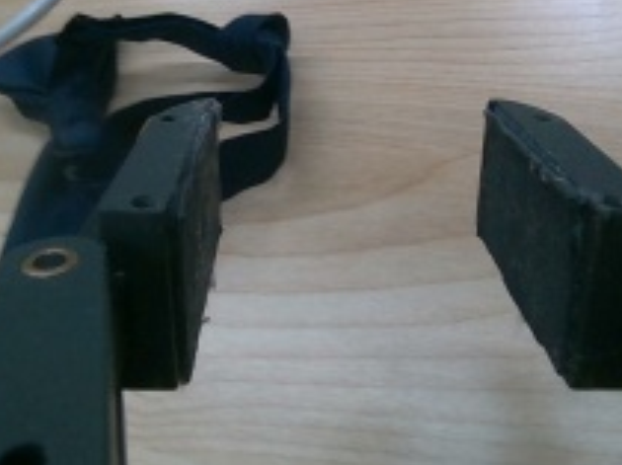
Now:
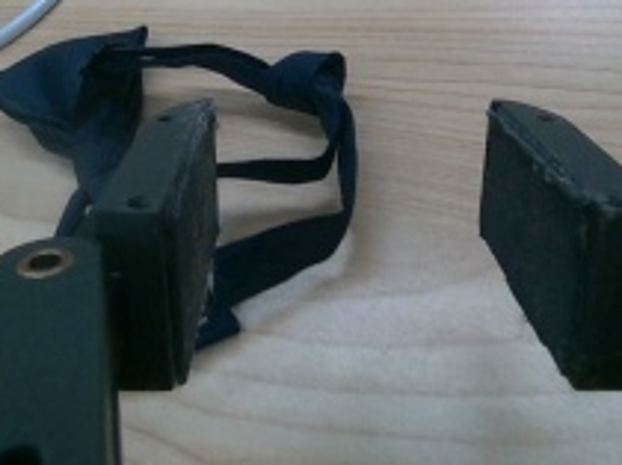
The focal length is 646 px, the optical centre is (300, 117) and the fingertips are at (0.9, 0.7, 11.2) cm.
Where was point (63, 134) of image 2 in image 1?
[40, 98]
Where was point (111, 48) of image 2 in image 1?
[82, 19]
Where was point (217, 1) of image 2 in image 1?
out of view
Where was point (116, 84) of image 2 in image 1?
[89, 55]
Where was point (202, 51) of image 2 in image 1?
[161, 20]
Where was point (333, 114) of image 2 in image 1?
[271, 57]
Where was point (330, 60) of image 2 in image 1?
[271, 19]
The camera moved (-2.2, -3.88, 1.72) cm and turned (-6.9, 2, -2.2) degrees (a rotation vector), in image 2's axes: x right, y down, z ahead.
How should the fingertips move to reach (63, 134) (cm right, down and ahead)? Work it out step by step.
Match in image 1: (40, 98)
Lens distortion: small
Without the rotation = (40, 98) rotated by (6.9, -2, 2.2) degrees = (13, 8)
Disparity in y = 8 − 134 = -126 px
Pixels from centre = 8 − 117 = -109 px
Depth = (focal length × move down − pixels from centre × move ahead) / disparity = (646 × (-3.88) − (-109) × 1.72) / (-126) = (-2506.48 − (-187.48)) / (-126) = -2319 / (-126) = 18.4 cm
Right of the camera = (x − centre x) × depth / focal length = (63 − 300) × 18.4 / 646 = -6.8 cm
Down from the camera = (y − centre y) × depth / focal length = (134 − 117) × 18.4 / 646 = 0.5 cm
From the fingertips = (right, down, depth) − fingertips = (-6.8, 0.5, 18.4) − (0.9, 0.7, 11.2) = (-7.7, -0.2, 7.2) cm
Between the fingers? no
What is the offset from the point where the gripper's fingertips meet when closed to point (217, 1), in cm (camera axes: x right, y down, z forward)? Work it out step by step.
Match in image 1: out of view, so can't triangulate
Depth by eye ≈ 22.8 cm
Right of the camera = (x − centre x) × depth / focal length = (217 − 300) × 22.8 / 646 = -2.9 cm
Down from the camera = (y − centre y) × depth / focal length = (1 − 117) × 22.8 / 646 = -4.1 cm
From the fingertips = (right, down, depth) − fingertips = (-2.9, -4.1, 22.8) − (0.9, 0.7, 11.2) = (-3.8, -4.8, 11.6) cm
Between the fingers? no
